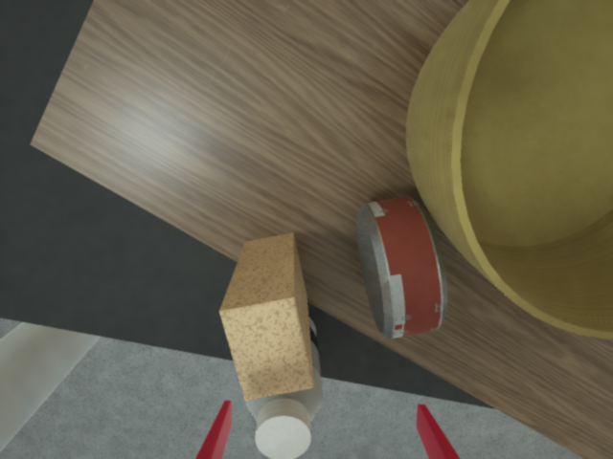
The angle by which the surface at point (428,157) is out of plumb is 3 deg.
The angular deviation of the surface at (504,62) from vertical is 90 deg.
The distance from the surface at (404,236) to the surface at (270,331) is 8.5 cm.
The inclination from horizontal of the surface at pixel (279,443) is 0 deg.
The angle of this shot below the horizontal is 73 deg.
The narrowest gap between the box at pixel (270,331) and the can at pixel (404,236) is 4.3 cm.
